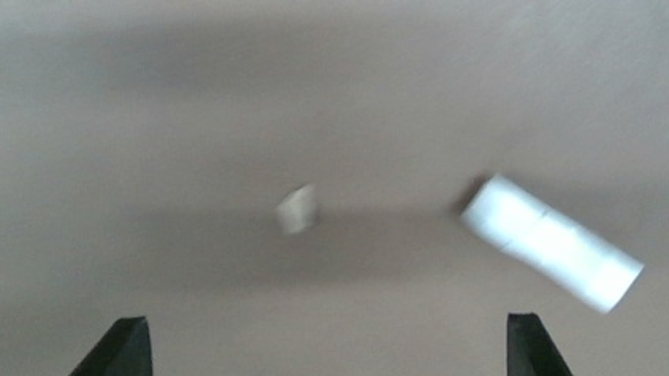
> The gripper tips — how far from the white paper scrap at pixel 552,243? Answer in centimeters.
11.1 centimetres
